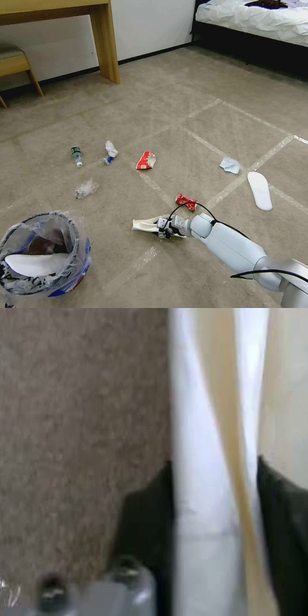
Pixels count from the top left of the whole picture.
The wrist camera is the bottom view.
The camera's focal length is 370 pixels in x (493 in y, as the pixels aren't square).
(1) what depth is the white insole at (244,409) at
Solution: around 0.123 m
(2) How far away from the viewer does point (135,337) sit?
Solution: around 0.159 m
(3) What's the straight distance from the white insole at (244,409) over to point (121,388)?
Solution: around 0.052 m
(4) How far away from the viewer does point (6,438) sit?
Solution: around 0.140 m
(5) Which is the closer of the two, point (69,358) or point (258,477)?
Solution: point (258,477)
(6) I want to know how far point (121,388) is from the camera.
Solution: around 0.151 m
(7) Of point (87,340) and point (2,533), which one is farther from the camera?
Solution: point (87,340)
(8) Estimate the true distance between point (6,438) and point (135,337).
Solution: around 0.060 m
